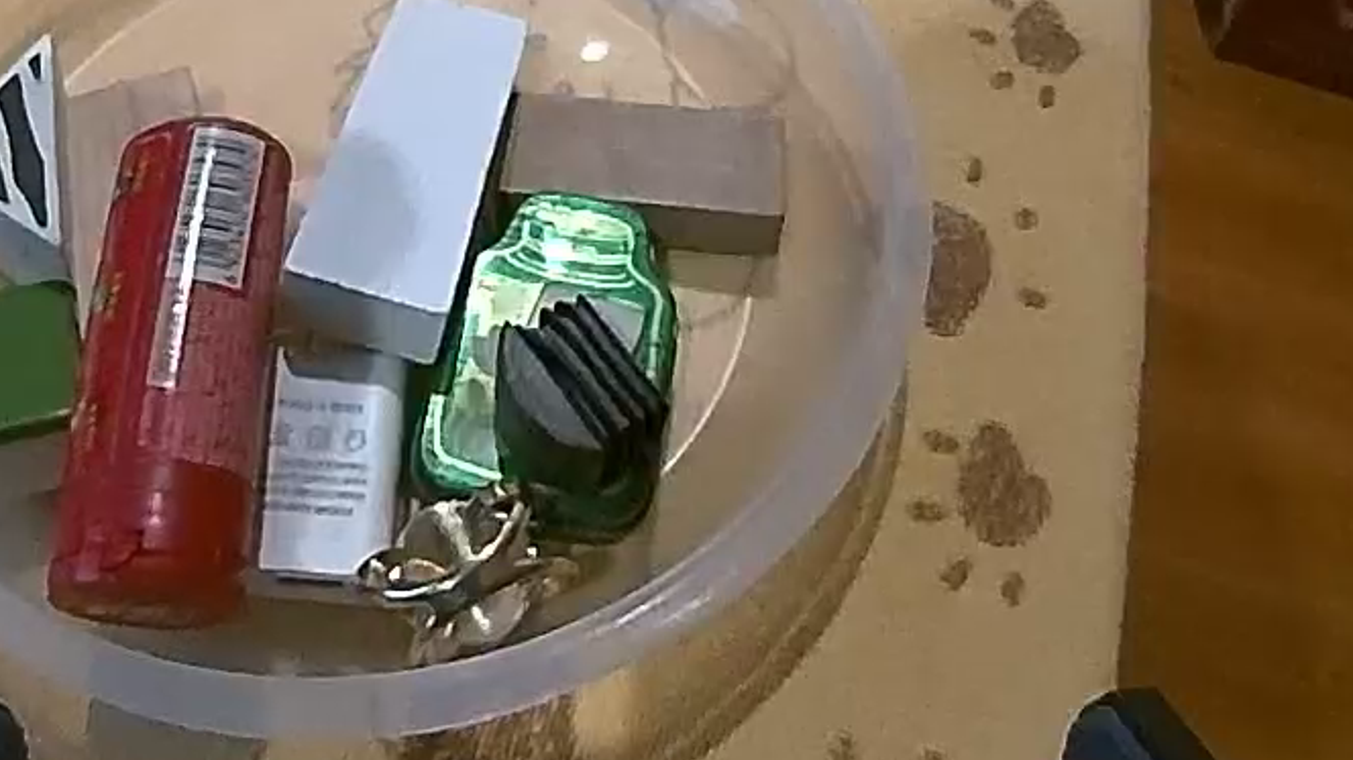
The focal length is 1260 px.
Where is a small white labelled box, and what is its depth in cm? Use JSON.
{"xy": [325, 459], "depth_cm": 21.4}
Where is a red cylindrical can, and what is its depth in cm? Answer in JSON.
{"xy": [170, 369], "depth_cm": 19.8}
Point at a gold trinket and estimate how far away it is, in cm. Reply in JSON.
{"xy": [457, 563], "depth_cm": 20.8}
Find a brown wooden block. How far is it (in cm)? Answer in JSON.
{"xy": [651, 166], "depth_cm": 25.4}
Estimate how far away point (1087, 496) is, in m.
0.239
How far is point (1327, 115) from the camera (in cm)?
123.3
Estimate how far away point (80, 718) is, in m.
0.211
